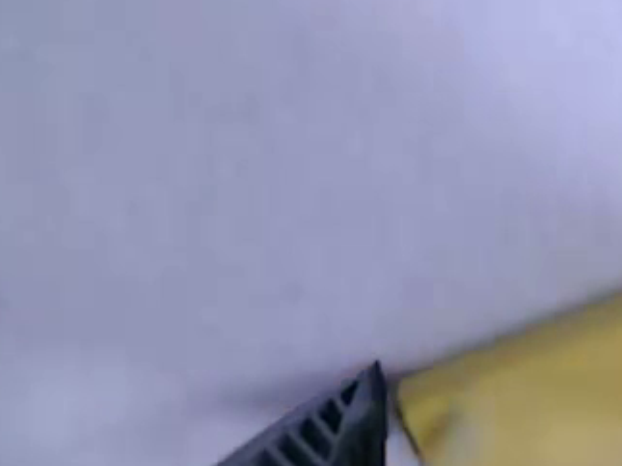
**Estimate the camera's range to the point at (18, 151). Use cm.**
11.7cm

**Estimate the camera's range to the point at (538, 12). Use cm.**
10.5cm

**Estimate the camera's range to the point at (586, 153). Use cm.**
10.9cm

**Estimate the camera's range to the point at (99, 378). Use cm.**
12.6cm

